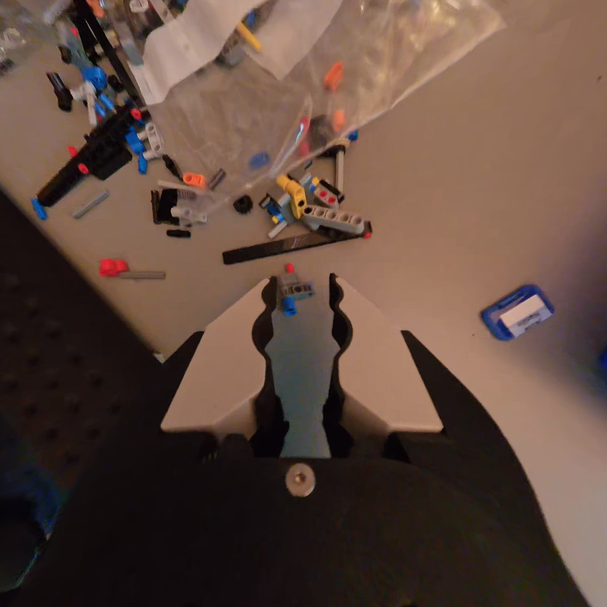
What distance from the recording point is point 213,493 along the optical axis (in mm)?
47

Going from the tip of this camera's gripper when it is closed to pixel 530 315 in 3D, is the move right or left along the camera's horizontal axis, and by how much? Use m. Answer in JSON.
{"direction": "right", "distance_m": 0.135}

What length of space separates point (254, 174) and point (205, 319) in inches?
4.28

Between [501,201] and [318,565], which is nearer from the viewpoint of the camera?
[318,565]

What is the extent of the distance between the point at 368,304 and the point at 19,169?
287 mm

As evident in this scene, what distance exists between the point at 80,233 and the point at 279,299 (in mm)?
161

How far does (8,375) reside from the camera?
0.167 metres

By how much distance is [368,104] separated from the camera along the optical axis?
6.92 inches

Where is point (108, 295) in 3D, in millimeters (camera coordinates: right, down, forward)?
(-142, -6, 185)

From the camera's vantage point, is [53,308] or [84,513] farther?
[53,308]

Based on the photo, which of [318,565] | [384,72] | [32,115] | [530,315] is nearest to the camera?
[318,565]

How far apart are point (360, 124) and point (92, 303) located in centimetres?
22.0

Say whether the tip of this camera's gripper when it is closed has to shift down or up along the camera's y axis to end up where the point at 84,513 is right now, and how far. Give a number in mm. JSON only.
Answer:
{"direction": "down", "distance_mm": 54}

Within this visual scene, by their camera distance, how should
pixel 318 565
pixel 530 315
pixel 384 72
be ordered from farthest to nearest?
pixel 384 72 > pixel 530 315 > pixel 318 565

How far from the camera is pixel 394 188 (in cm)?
17.1

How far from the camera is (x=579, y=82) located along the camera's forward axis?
0.163m

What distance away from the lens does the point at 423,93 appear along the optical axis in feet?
0.567

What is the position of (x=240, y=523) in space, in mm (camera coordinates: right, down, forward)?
(-11, 38, 44)

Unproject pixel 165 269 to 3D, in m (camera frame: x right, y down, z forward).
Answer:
(-0.099, -0.024, 0.184)

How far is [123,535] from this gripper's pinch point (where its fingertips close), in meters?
0.126

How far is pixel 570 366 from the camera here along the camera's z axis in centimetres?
15.4

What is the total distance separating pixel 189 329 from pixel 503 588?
18.0 cm

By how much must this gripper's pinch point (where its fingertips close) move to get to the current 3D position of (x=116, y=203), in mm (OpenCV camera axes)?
(-141, -60, 38)

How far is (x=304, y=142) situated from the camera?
17.8cm

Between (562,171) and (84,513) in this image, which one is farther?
(562,171)

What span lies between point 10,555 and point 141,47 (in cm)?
51.1

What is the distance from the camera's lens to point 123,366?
0.525 ft
